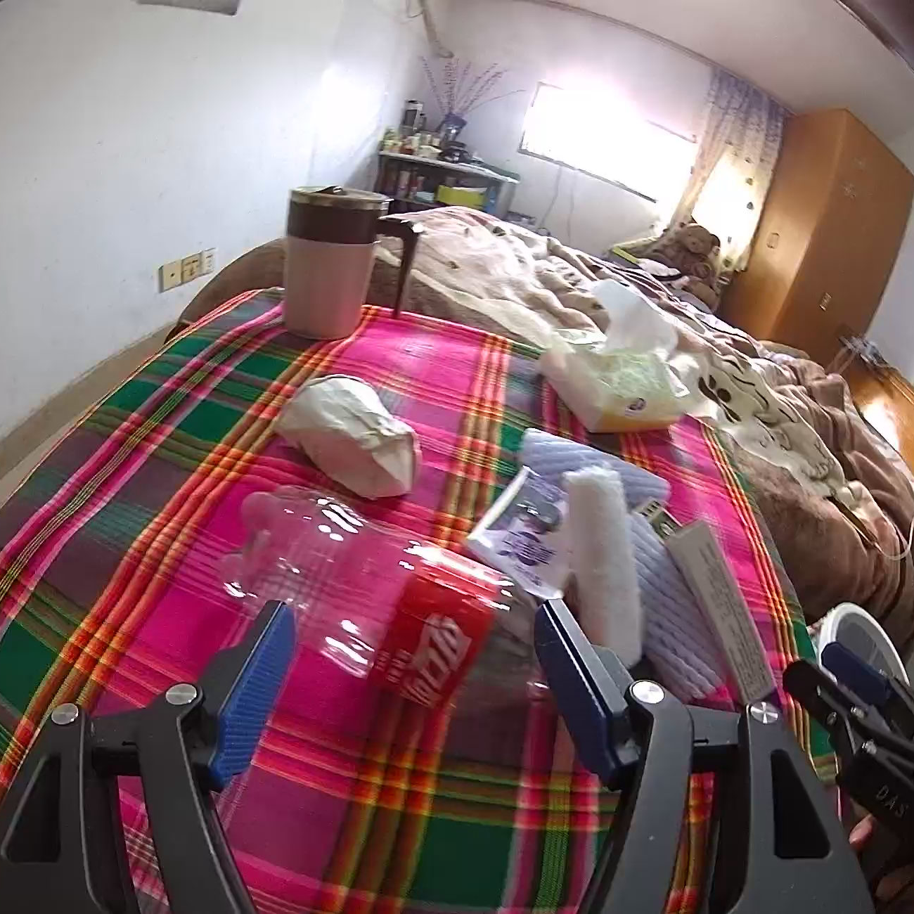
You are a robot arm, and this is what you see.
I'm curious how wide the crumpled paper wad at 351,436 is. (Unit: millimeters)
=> ~51 millimeters
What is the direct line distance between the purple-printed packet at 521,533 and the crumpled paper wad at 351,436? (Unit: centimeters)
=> ~10 centimeters
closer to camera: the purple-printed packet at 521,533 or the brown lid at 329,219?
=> the purple-printed packet
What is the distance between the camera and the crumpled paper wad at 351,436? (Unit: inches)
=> ~9 inches
